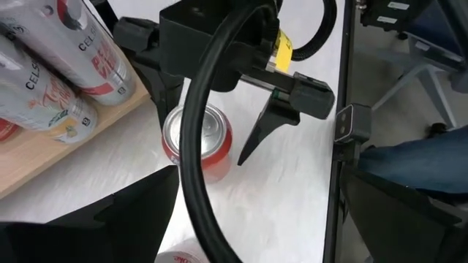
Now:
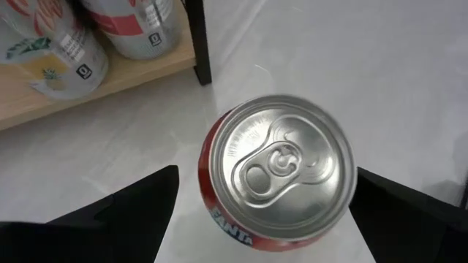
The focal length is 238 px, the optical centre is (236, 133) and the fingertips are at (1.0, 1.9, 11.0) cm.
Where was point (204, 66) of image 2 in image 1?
[153, 96]
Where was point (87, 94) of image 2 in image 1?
[89, 134]
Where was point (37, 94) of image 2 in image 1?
[59, 143]
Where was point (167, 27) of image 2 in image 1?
[126, 80]
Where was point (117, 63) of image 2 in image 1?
[101, 111]
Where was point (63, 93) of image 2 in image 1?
[76, 137]
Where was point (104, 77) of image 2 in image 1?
[97, 121]
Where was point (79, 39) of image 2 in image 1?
[79, 105]
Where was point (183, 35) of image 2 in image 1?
[137, 81]
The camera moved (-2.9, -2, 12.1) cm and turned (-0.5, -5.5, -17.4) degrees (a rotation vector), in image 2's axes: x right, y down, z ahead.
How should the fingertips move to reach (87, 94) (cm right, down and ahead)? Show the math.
Match in image 1: (89, 134)
Lens distortion: small
Without the rotation = (89, 134) rotated by (0.5, 5.5, 17.4) degrees = (125, 93)
Shift in x = 125 - 87 = 38 px
Pixels from centre = 125 - 236 = -111 px
Depth = (focal length * move right - pixels from centre * move ahead) / shift = (238 * (-2.9) - (-111) * 12.1) / 38 = (-690.2 - (-1343.1)) / 38 = 652.9 / 38 = 17.2 cm
Right of the camera = (x - centre x) * depth / focal length = (87 - 236) * 17.2 / 238 = -10.8 cm
Down from the camera = (y - centre y) * depth / focal length = (94 - 133) * 17.2 / 238 = -2.8 cm
Offset = (right, down, depth) - fingertips = (-10.8, -2.8, 17.2) - (1.0, 1.9, 11.0) = (-11.8, -4.7, 6.2) cm
Would closing now pinch that exact spot? no
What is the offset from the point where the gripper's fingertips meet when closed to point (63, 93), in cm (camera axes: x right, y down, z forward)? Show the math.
Match in image 1: (76, 137)
Lens distortion: small
Without the rotation = (76, 137) rotated by (0.5, 5.5, 17.4) degrees = (113, 93)
Shift in x = 113 - 63 = 50 px
Pixels from centre = 113 - 236 = -123 px
Depth = (focal length * move right - pixels from centre * move ahead) / shift = (238 * (-2.9) - (-123) * 12.1) / 50 = (-690.2 - (-1488.3)) / 50 = 798.1 / 50 = 16.0 cm
Right of the camera ~ -11.8 cm
Down from the camera ~ -2.7 cm
Offset = (right, down, depth) - fingertips = (-11.8, -2.7, 16.0) - (1.0, 1.9, 11.0) = (-12.8, -4.6, 5.0) cm
Would closing now pinch that exact spot? no
